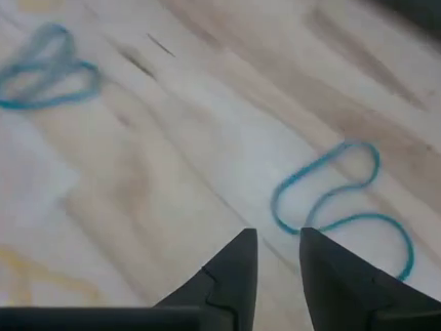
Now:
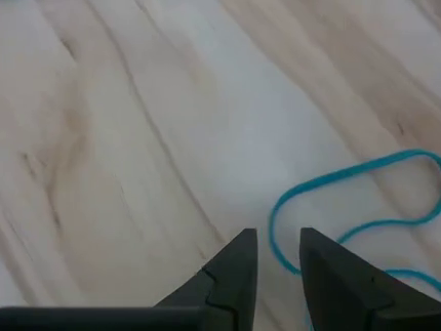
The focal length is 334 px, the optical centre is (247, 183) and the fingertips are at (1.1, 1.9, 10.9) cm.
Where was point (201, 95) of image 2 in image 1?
[214, 136]
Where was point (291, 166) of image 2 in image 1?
[279, 167]
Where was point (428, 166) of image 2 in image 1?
[364, 149]
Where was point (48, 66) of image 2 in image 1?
[114, 136]
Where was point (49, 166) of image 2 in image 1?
[128, 198]
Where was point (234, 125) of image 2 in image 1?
[239, 150]
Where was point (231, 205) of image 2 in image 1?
[249, 201]
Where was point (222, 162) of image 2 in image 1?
[237, 175]
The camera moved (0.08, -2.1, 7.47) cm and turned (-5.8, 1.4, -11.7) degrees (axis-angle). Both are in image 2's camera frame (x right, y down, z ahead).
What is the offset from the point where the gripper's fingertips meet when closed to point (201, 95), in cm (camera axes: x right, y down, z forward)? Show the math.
Same point in image 1: (214, 136)
Lens distortion: small
Without the rotation = (214, 136) rotated by (5.8, -1.4, 11.7) degrees = (219, 94)
Disparity in x = 219 - 201 = 18 px
Pixels from centre = 219 - 247 = -28 px
Depth = (focal length × move right - pixels from centre × move ahead) / disparity = (334 × 0.08 - (-28) × 7.47) / 18 = (26.72 - (-209.16)) / 18 = 235.88 / 18 = 13.1 cm
Right of the camera = (x - centre x) × depth / focal length = (201 - 247) × 13.1 / 334 = -1.8 cm
Down from the camera = (y - centre y) × depth / focal length = (95 - 183) × 13.1 / 334 = -3.5 cm
From the fingertips = (right, down, depth) - fingertips = (-1.8, -3.5, 13.1) - (1.1, 1.9, 10.9) = (-2.9, -5.4, 2.2) cm
Between the fingers? no
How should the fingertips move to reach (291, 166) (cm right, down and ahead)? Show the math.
Same point in image 1: (279, 167)
Lens distortion: small
Without the rotation = (279, 167) rotated by (5.8, -1.4, 11.7) degrees = (277, 139)
Disparity in y = 139 - 166 = -27 px
Pixels from centre = 139 - 183 = -44 px
Depth = (focal length × move down - pixels from centre × move ahead) / disparity = (334 × (-2.1) - (-44) × 7.47) / (-27) = (-701.4 - (-328.68)) / (-27) = -372.72 / (-27) = 13.8 cm
Right of the camera = (x - centre x) × depth / focal length = (291 - 247) × 13.8 / 334 = 1.8 cm
Down from the camera = (y - centre y) × depth / focal length = (166 - 183) × 13.8 / 334 = -0.7 cm
From the fingertips = (right, down, depth) - fingertips = (1.8, -0.7, 13.8) - (1.1, 1.9, 10.9) = (0.7, -2.6, 2.9) cm
Between the fingers? no
